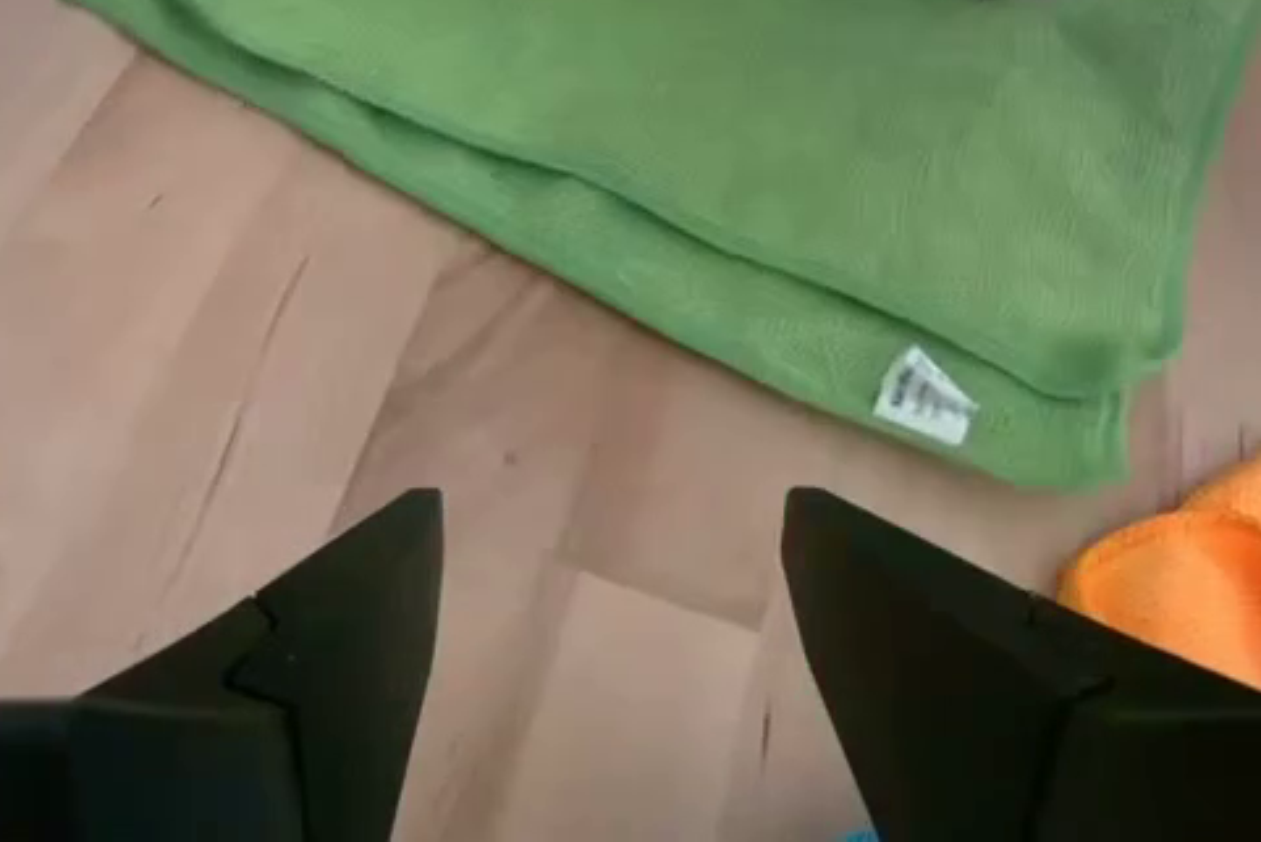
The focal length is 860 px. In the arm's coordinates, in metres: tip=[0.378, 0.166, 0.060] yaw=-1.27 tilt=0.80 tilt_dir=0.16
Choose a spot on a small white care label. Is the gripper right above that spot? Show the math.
Small white care label: at (924, 405)
Where the gripper would land: (546, 611)
Error right in the picture ≈ 0.092 m
Error up in the picture ≈ 0.050 m
Picture right, in the arm's axes = (cos(yaw), sin(yaw)) = (cos(-1.27), sin(-1.27)) = (0.296, -0.955)
Picture up, in the arm's axes = (-sin(yaw), cos(yaw)) = (0.955, 0.296)
Move = error right × picture right + error up × picture up = 0.092 × (0.296, -0.955) + 0.050 × (0.955, 0.296) = (0.075, -0.073) m
Target = tip + move = (0.378, 0.166) + (0.075, -0.073) = (0.453, 0.093) m
Distance to move = √(0.075² + (-0.073)²) = 0.105 m
Lined up (within 0.02 m)? 0.105 ≥ 0.02, so no
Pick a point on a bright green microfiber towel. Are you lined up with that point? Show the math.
Bright green microfiber towel: at (853, 163)
Where the gripper would land: (546, 611)
Error right in the picture ≈ 0.084 m
Error up in the picture ≈ 0.119 m
Picture right, in the arm's axes = (cos(yaw), sin(yaw)) = (cos(-1.27), sin(-1.27)) = (0.296, -0.955)
Picture up, in the arm's axes = (-sin(yaw), cos(yaw)) = (0.955, 0.296)
Move = error right × picture right + error up × picture up = 0.084 × (0.296, -0.955) + 0.119 × (0.955, 0.296) = (0.139, -0.045) m
Target = tip + move = (0.378, 0.166) + (0.139, -0.045) = (0.517, 0.121) m
Distance to move = √(0.139² + (-0.045)²) = 0.146 m
Lined up (within 0.02 m)? 0.146 ≥ 0.02, so no
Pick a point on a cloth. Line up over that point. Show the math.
Cloth: at (1243, 581)
Where the gripper would land: (546, 611)
Error right in the picture ≈ 0.154 m
Error up in the picture ≈ 0.008 m
Picture right, in the arm's axes = (cos(yaw), sin(yaw)) = (cos(-1.27), sin(-1.27)) = (0.296, -0.955)
Picture up, in the arm's axes = (-sin(yaw), cos(yaw)) = (0.955, 0.296)
Move = error right × picture right + error up × picture up = 0.154 × (0.296, -0.955) + 0.008 × (0.955, 0.296) = (0.053, -0.145) m
Target = tip + move = (0.378, 0.166) + (0.053, -0.145) = (0.431, 0.021) m
Distance to move = √(0.053² + (-0.145)²) = 0.154 m
Lined up before the move (within 0.02 m)? 0.154 ≥ 0.02, so no
